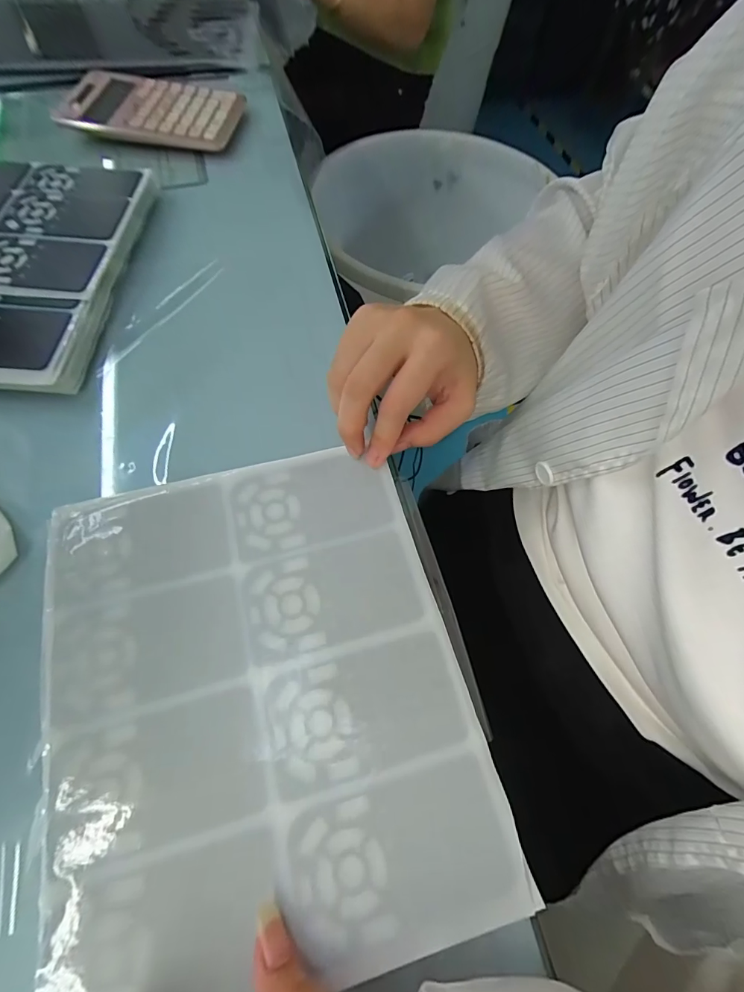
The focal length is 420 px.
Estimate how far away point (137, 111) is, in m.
0.470
